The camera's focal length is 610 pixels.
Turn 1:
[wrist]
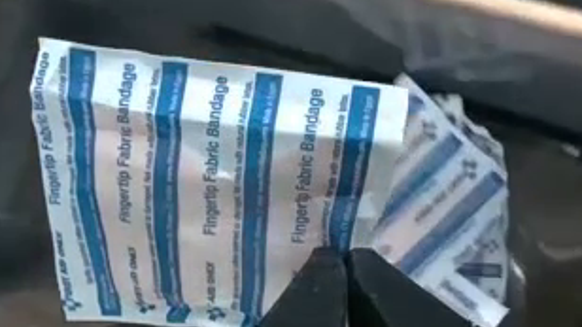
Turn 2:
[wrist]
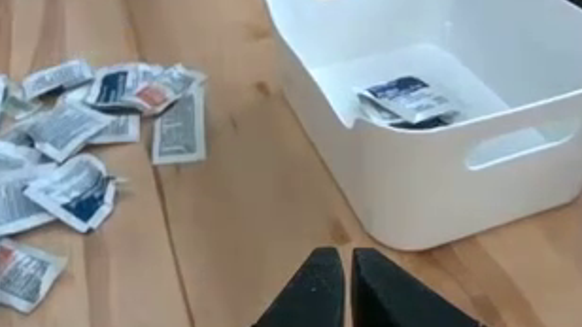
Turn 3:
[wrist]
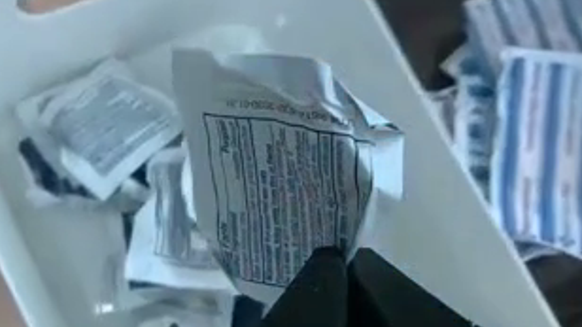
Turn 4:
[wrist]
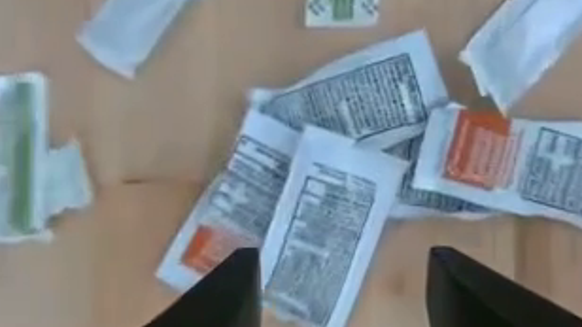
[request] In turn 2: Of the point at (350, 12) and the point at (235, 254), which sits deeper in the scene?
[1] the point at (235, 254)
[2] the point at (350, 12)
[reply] 2
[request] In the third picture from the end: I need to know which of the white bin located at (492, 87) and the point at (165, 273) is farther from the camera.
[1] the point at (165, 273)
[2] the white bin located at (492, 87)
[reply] 2
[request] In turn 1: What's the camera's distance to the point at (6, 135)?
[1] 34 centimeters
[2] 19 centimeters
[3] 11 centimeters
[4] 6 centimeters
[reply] 2
